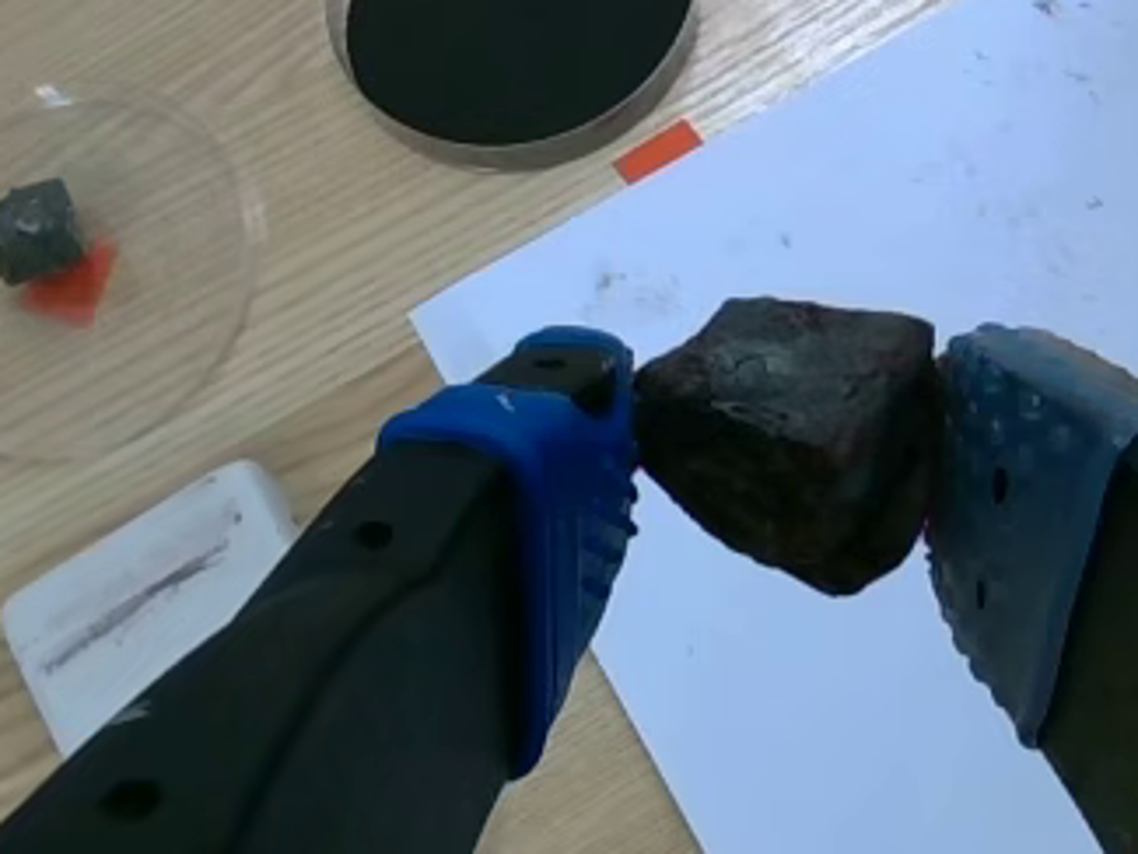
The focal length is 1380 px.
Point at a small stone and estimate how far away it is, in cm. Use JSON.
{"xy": [36, 243], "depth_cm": 30.4}
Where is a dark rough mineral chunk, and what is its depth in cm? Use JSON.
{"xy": [789, 421], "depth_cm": 13.4}
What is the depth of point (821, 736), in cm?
27.5
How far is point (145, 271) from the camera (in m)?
0.320
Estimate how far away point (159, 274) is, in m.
0.319
